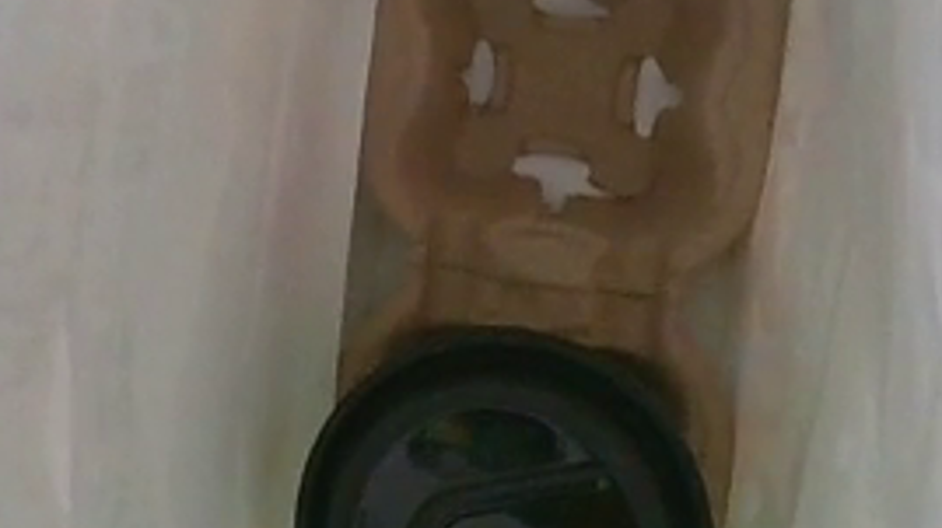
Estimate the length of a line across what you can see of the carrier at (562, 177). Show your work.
True size ≈ 10.4 cm
Endpoints: (362, 152), (758, 203)
Apparent size = √((758 - 362)² + (203 - 152)²) = 399 px
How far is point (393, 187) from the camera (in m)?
0.37
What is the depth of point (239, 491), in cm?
30.5
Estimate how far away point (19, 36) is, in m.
0.18
